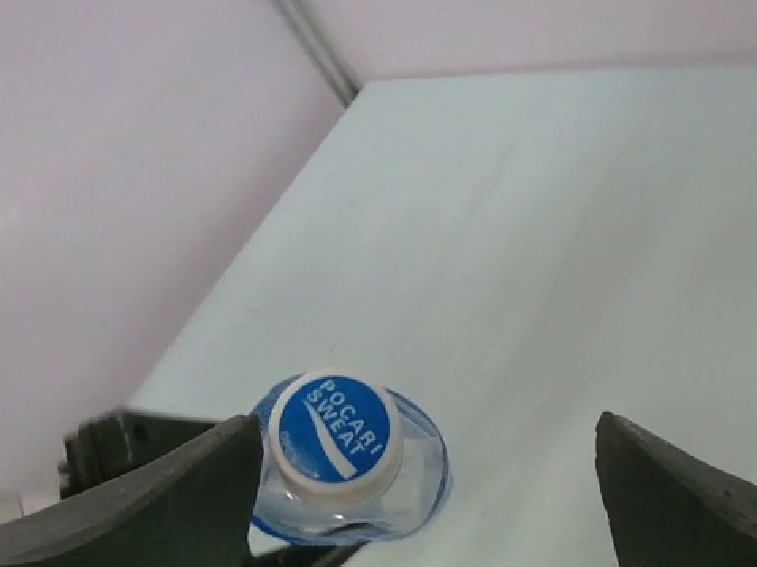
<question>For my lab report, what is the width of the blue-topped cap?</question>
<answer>About 3.2 centimeters.</answer>
